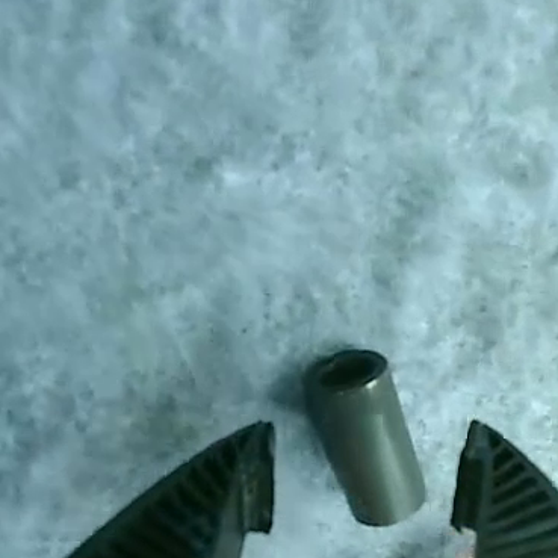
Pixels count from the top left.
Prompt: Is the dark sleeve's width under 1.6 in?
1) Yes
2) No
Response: 1

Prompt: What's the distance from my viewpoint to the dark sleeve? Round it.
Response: 5 in

